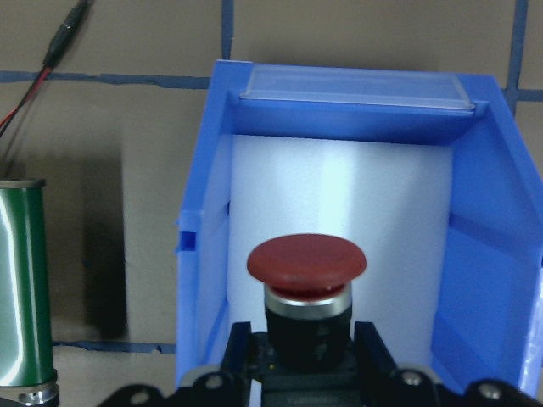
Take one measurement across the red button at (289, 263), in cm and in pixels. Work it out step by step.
Real size ~ 4.2 cm
Opposite edges: (248, 263), (366, 263)
Apparent size = 366 - 248 = 118 px
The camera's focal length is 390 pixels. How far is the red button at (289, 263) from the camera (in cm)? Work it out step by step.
Distance = focal length * real size / apparent size = 390 * 4.2 / 118 = 13.9 cm
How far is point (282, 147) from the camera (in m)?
0.303
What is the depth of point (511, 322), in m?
0.236
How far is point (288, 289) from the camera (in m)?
0.132
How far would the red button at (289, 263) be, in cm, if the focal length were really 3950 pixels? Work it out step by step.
Distance = focal length * real size / apparent size = 3950 * 4.2 / 118 = 140.6 cm
